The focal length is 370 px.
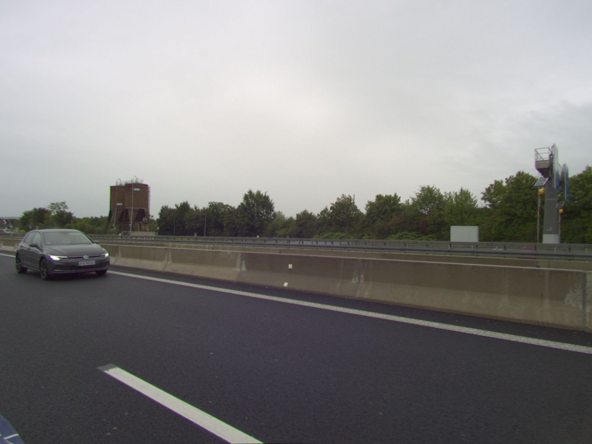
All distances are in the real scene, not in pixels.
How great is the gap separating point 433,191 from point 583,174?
23166mm

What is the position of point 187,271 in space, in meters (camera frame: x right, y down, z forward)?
(-3.31, 1.46, 11.01)

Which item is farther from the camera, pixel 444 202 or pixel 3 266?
pixel 444 202

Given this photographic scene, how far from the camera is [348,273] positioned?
25.3 feet

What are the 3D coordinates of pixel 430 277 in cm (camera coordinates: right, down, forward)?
(238, 96, 673)

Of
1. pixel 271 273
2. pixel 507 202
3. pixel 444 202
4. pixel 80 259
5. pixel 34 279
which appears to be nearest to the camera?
pixel 271 273

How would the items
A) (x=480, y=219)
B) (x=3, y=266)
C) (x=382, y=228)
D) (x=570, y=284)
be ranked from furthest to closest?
(x=382, y=228)
(x=480, y=219)
(x=3, y=266)
(x=570, y=284)

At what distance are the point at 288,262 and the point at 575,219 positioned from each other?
57.2 m

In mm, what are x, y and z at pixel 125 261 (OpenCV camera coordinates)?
(-6426, 1454, 13522)

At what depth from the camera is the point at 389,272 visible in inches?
284

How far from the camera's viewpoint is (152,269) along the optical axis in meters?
12.1

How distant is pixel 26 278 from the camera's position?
1095 centimetres

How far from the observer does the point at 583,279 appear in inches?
214

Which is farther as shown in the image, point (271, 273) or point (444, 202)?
point (444, 202)

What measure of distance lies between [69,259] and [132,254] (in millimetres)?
2420

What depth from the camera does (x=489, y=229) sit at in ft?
197

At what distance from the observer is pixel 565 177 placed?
37.6 m

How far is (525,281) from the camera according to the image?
5.84 meters

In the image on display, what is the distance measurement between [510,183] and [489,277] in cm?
6164

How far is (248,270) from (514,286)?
583cm

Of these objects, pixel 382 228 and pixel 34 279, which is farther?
pixel 382 228

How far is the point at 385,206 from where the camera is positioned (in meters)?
80.9

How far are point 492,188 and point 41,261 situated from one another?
67.5 metres
